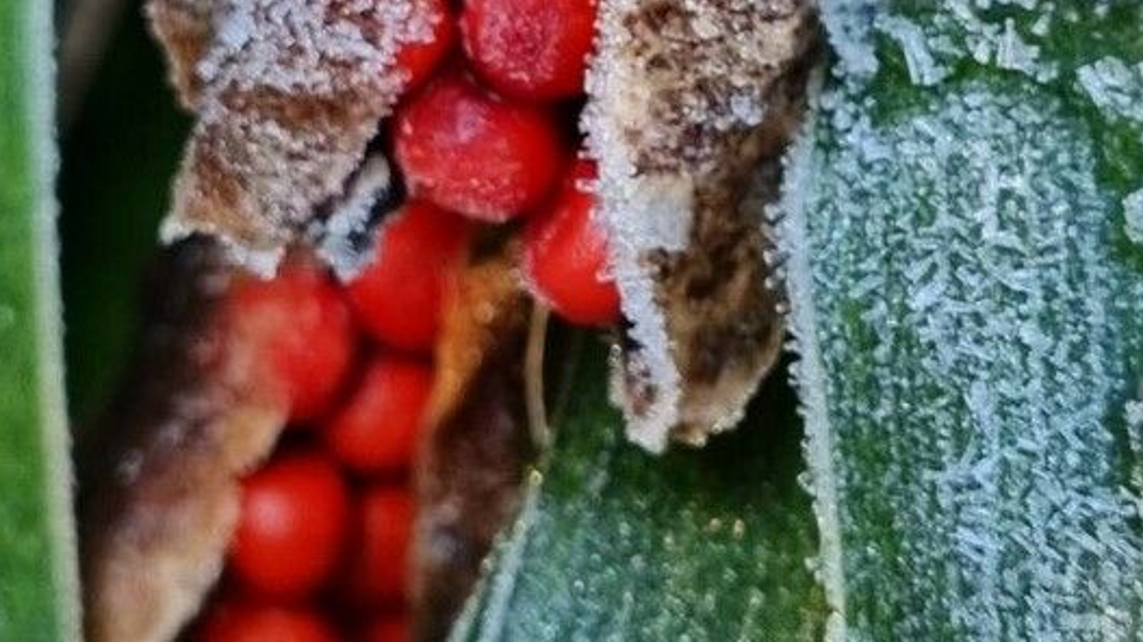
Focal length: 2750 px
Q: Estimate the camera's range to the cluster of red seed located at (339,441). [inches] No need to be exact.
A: about 5 inches
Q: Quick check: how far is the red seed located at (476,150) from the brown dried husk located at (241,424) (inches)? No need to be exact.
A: about 1 inch
